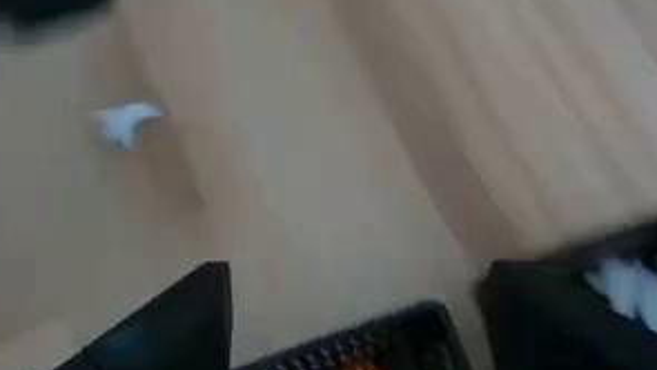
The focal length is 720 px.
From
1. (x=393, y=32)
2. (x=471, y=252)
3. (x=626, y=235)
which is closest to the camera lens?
(x=626, y=235)

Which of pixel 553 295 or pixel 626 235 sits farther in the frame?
pixel 626 235

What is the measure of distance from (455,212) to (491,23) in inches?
4.37

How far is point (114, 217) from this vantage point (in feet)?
1.255

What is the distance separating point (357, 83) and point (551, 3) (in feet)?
0.391

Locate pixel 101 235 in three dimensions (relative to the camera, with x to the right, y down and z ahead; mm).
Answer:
(-121, 26, 380)

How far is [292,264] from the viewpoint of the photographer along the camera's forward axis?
0.376 meters

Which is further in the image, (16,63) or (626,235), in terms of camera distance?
(16,63)

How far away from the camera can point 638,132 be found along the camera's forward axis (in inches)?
15.44

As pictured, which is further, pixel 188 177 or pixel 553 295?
pixel 188 177

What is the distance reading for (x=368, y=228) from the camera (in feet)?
1.247

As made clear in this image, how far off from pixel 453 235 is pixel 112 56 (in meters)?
0.213

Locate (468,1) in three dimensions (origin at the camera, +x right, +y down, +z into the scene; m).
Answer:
(0.079, -0.104, 0.412)

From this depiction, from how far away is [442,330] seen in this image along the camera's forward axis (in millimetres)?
322

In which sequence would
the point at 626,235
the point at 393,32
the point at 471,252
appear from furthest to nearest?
1. the point at 393,32
2. the point at 471,252
3. the point at 626,235

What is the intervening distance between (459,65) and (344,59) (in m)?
0.064

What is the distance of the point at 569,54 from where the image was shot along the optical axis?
1.324ft

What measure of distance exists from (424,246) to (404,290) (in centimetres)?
2.5

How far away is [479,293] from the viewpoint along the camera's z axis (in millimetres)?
371

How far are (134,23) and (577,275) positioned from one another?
274 millimetres

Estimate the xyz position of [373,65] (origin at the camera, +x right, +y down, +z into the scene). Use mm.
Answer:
(24, -66, 403)

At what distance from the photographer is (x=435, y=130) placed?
393 millimetres

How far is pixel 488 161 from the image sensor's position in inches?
15.31
